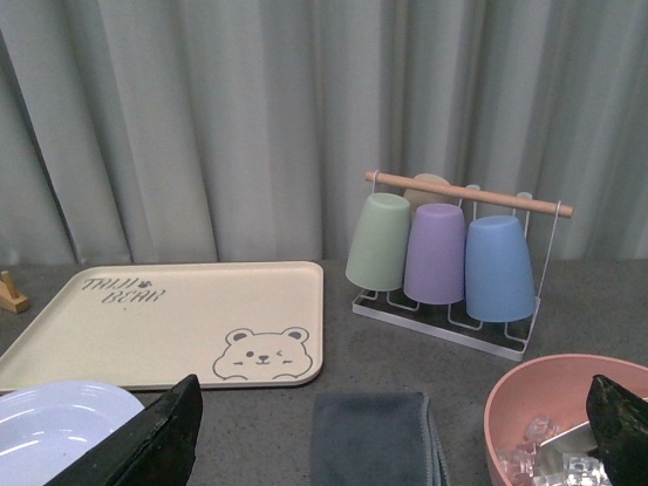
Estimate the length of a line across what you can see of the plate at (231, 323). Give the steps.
Actual size ≈ 38.6 cm
Edge pixels: (24, 330), (321, 322)
Apparent size = √((321 - 24)² + (330 - 322)²) = 297 px
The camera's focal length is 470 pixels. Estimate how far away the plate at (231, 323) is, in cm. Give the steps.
Depth = focal length × actual size / apparent size = 470 × 38.6 / 297 = 61.1 cm
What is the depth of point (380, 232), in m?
0.56
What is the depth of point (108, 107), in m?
0.66
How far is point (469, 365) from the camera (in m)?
0.55
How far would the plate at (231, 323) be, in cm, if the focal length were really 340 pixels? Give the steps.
Depth = focal length × actual size / apparent size = 340 × 38.6 / 297 = 44.2 cm
